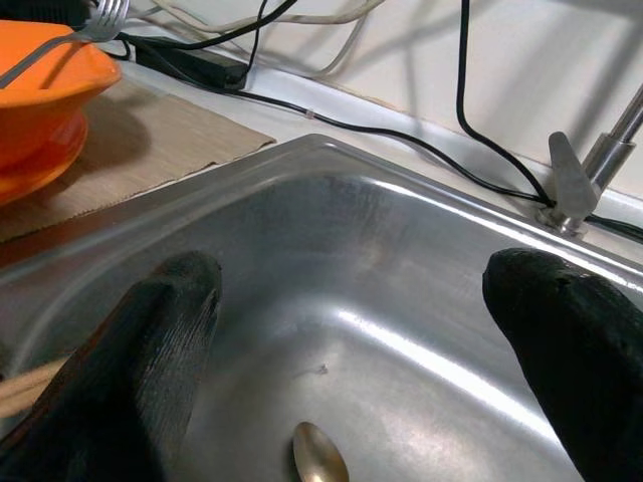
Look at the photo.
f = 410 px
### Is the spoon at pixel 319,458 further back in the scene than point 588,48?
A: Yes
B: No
B

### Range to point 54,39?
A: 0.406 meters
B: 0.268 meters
B

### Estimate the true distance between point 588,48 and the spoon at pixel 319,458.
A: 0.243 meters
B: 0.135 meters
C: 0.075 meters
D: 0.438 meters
D

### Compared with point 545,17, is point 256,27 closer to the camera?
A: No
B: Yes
A

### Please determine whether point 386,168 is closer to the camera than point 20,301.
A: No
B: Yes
A

